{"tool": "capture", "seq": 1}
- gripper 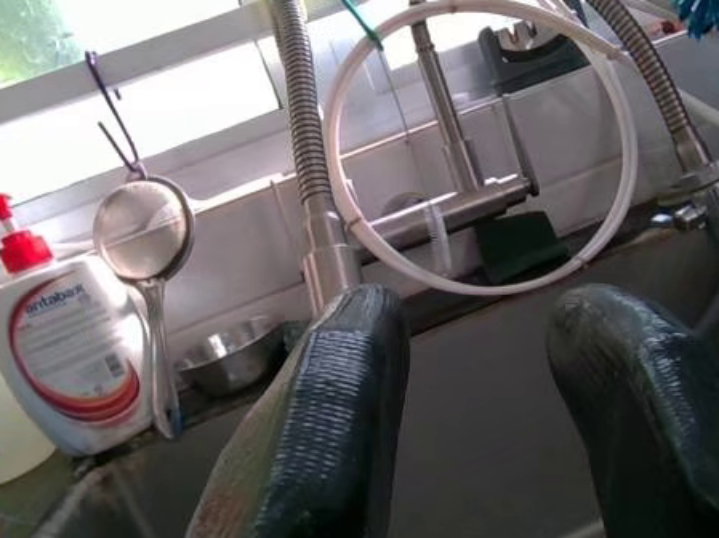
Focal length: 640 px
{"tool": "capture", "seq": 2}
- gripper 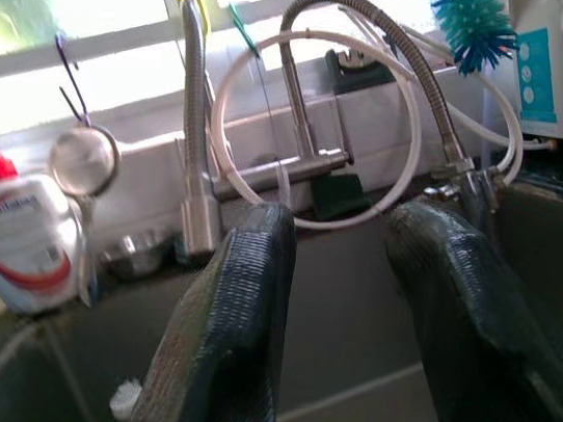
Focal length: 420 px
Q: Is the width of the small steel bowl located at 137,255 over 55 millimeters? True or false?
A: True.
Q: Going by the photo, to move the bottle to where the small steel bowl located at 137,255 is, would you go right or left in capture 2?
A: right
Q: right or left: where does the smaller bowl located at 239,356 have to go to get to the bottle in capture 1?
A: left
